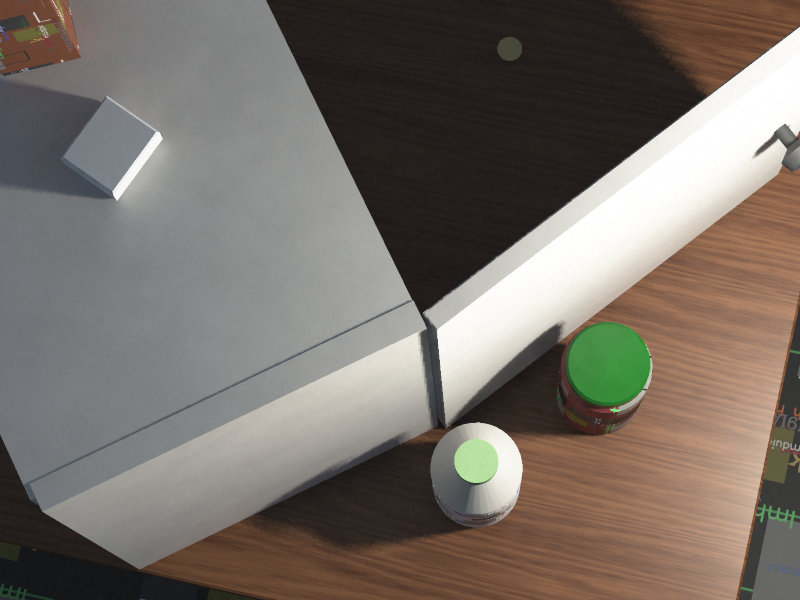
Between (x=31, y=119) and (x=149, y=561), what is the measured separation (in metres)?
0.50

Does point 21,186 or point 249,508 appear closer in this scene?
point 21,186

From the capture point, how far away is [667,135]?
5.356 ft

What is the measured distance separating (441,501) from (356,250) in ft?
1.33

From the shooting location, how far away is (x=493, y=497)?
194.8 centimetres

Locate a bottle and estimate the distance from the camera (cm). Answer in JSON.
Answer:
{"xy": [476, 474], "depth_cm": 191.5}

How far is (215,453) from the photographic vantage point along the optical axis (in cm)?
170.0

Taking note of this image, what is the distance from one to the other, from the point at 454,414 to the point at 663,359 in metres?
0.17

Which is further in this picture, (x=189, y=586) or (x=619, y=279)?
(x=189, y=586)

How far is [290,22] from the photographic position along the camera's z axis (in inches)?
83.90

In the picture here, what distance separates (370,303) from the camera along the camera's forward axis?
5.319ft

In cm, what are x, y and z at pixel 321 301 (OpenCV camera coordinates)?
(-4.5, 0.1, 162.2)

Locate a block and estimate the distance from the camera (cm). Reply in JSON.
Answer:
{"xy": [111, 148], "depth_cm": 162.0}

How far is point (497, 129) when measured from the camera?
2.11 metres

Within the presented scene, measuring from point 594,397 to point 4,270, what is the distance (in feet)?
1.55

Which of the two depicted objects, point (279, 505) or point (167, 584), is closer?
point (279, 505)

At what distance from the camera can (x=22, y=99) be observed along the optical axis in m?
1.65

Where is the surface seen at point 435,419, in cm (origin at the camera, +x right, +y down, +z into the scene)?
(2.6, 8.6, 203.4)

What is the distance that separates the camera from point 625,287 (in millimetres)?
2066
